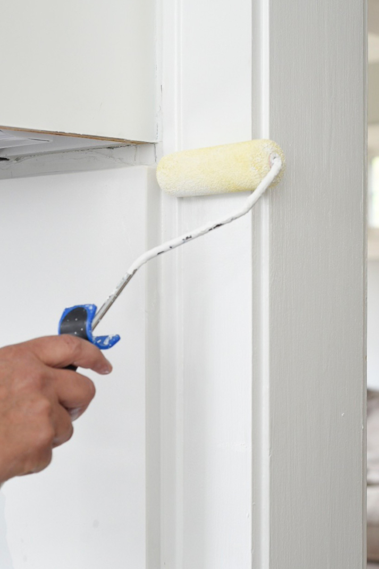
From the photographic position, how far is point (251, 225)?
766mm

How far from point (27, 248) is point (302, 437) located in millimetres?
359

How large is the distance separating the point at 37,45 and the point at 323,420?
0.44 meters

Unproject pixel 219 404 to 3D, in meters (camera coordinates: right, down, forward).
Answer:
(0.03, 0.11, 0.79)

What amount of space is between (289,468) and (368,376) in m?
4.18

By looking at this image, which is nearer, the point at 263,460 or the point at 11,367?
the point at 11,367

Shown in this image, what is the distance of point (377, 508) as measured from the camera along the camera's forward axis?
10.8 feet

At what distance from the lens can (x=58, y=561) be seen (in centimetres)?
88

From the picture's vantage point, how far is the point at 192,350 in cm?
81

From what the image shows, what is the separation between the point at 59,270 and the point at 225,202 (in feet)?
0.68

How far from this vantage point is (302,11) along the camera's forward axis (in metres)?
0.82

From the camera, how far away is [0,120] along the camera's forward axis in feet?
2.32

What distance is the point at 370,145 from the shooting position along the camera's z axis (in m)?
4.89

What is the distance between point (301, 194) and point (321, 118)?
9 centimetres

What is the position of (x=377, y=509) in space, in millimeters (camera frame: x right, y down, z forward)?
(742, 888, 3294)

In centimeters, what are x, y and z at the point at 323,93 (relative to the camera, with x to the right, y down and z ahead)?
(13, -19, 85)

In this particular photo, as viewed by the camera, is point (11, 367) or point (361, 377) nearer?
point (11, 367)

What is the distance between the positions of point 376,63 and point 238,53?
462cm

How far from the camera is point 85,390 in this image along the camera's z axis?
0.64 m

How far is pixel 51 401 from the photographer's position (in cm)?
62
